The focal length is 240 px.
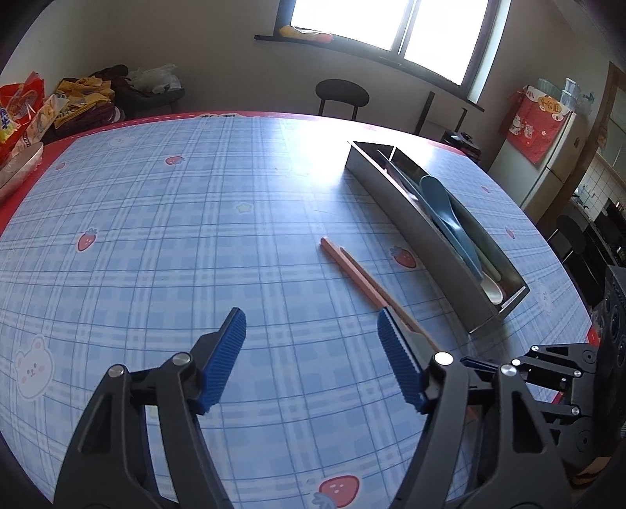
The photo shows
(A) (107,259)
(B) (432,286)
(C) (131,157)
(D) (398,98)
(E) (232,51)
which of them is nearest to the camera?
(A) (107,259)

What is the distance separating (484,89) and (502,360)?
1.871 metres

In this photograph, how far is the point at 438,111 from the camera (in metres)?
1.214

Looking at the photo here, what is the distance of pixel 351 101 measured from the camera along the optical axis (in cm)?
93.7

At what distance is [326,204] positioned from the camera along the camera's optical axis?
26.0 cm

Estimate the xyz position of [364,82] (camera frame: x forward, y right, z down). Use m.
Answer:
(1.023, 0.269, -0.894)

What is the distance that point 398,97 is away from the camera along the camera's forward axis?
1.121m

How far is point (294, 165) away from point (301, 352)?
23.9 centimetres

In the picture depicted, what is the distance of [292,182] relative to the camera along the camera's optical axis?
27.7 cm

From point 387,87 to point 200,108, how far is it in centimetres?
99.0

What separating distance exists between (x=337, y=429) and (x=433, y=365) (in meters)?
0.088

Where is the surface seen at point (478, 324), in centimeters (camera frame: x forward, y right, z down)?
(16.8, 14.5, 6.4)

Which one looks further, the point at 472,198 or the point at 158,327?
the point at 472,198

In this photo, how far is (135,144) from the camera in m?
0.288

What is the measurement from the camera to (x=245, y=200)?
0.238m

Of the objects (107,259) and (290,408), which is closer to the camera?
(290,408)

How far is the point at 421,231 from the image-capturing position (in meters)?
0.221

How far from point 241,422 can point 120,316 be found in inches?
4.46

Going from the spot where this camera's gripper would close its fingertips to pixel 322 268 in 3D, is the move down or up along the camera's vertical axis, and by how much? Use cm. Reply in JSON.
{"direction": "up", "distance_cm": 2.0}

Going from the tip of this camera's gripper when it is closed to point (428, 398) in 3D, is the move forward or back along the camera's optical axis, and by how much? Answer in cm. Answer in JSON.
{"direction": "back", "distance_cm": 7.3}

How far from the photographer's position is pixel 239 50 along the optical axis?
0.771 meters

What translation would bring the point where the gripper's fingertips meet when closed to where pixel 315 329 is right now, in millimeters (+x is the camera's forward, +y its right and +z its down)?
(31, 2, 19)

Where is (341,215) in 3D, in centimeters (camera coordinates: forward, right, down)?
(25.3, 3.0, -3.8)

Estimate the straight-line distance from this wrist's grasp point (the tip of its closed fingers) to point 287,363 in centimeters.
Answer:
4.1

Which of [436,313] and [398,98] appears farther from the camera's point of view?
[398,98]

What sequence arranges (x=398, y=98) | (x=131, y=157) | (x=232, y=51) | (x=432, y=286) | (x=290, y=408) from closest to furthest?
(x=290, y=408), (x=432, y=286), (x=131, y=157), (x=232, y=51), (x=398, y=98)

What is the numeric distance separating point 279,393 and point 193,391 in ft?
0.264
